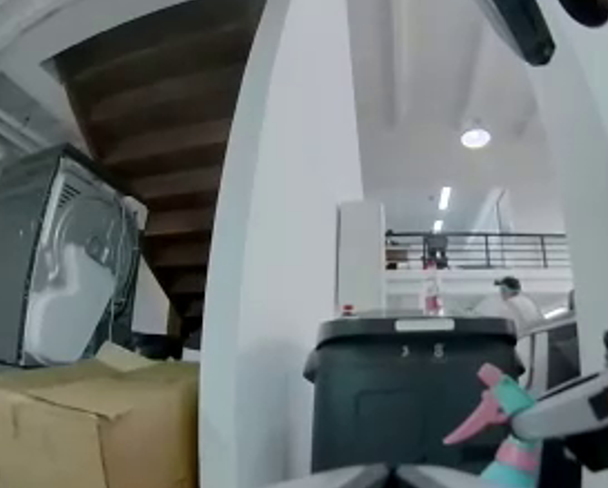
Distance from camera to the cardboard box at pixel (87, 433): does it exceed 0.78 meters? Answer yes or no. no
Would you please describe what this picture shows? A gripper is near a pink and teal spray bottle in front of a dark lidded bin, with a cardboard box and a dark appliance under a staircase on the left, and a person in a cap and a railed upper level in the background.
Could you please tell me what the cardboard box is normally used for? It is normally used for packing, storing or shipping things.
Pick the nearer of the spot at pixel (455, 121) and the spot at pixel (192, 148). spot at pixel (192, 148)
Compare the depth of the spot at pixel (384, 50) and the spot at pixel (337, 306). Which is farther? spot at pixel (384, 50)
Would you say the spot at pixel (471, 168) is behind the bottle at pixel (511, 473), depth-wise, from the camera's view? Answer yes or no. yes
